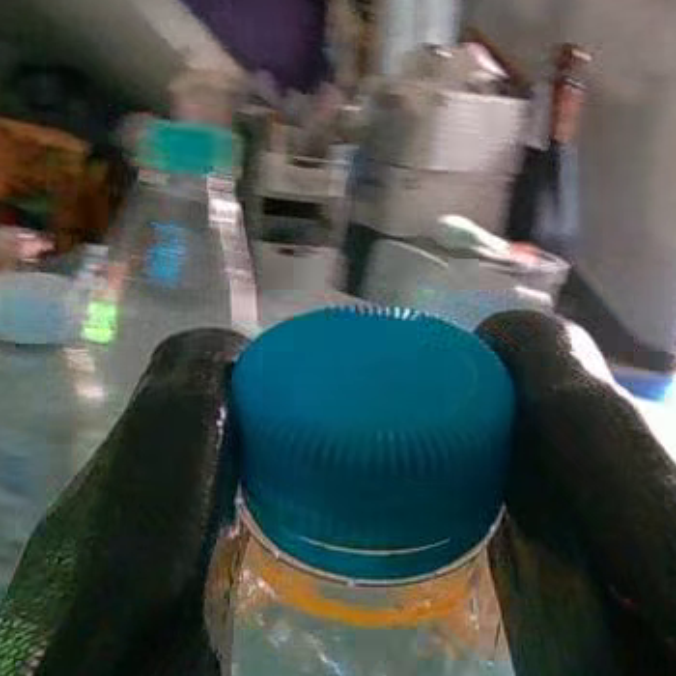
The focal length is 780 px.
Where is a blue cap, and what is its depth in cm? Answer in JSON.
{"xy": [373, 412], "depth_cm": 7.6}
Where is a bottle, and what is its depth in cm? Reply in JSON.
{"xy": [26, 377], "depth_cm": 30.9}
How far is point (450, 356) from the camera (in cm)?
8.3
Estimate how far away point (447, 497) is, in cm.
7.5
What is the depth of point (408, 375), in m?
0.080
